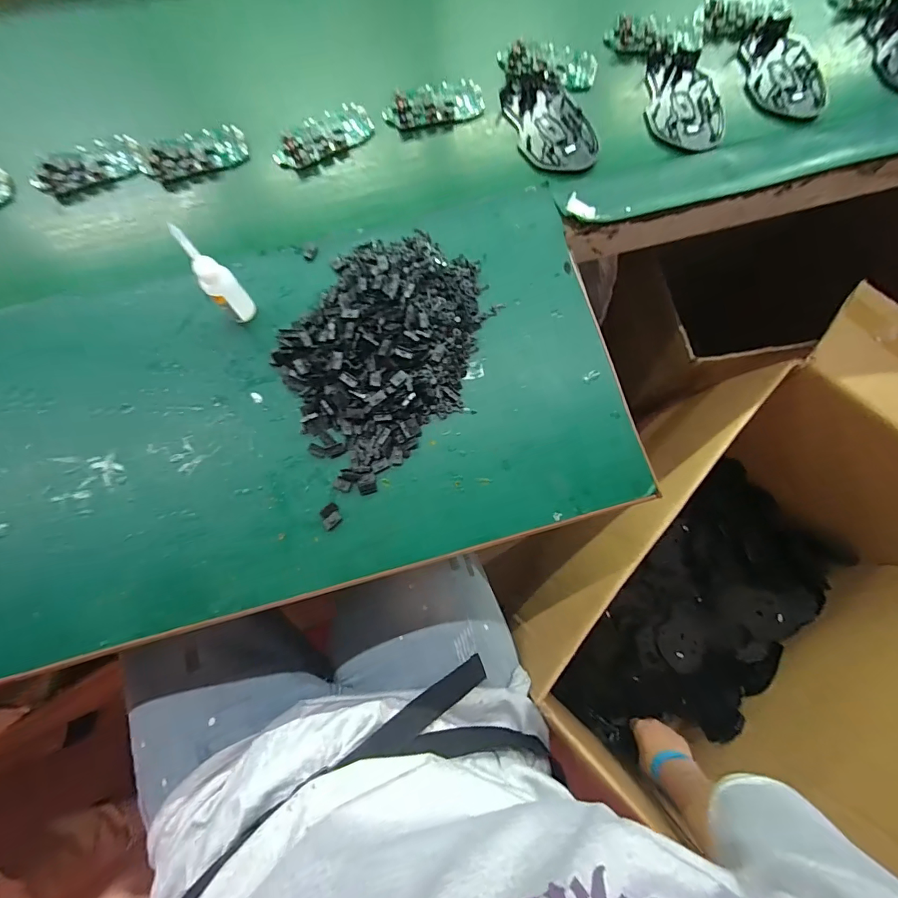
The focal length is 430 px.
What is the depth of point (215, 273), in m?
0.314
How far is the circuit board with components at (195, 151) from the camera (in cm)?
41.1
